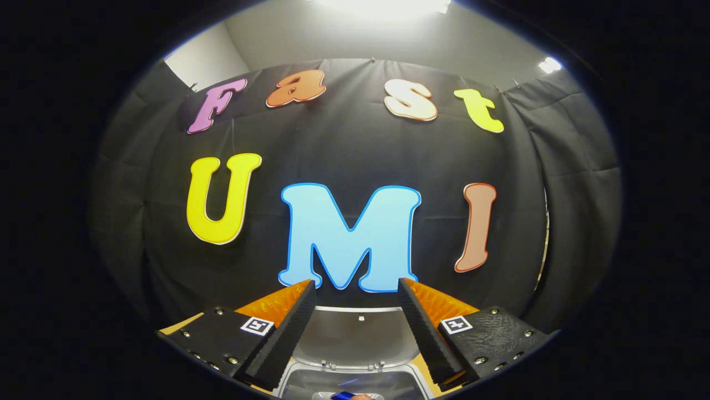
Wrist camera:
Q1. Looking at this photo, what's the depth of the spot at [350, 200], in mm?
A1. 400 mm

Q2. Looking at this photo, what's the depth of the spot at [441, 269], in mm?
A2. 402 mm

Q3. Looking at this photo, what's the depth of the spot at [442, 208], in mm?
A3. 408 mm

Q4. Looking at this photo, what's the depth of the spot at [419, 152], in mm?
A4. 425 mm

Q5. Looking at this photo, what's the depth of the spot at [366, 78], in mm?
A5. 470 mm

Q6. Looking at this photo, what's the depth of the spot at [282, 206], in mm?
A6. 401 mm

